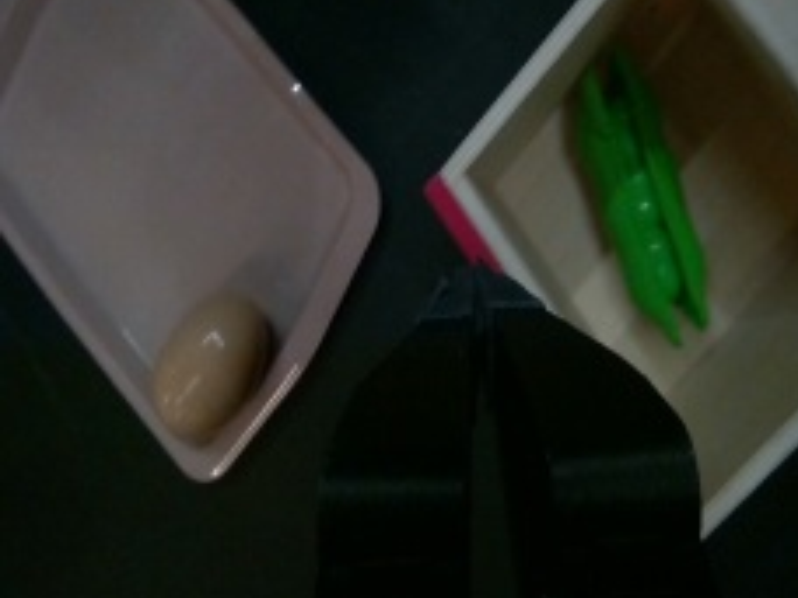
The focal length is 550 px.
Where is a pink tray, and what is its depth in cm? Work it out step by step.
Position in the image: (155, 159)
Edges: (29, 271), (281, 65)
Size in the image = √((281 - 29)² + (271 - 65)²) = 325 px
Actual size ≈ 17.4 cm
Depth = focal length × actual size / size in the image = 550 × 17.4 / 325 = 29.4 cm
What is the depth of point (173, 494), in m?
0.299
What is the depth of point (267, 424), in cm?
29.2
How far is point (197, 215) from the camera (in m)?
0.302
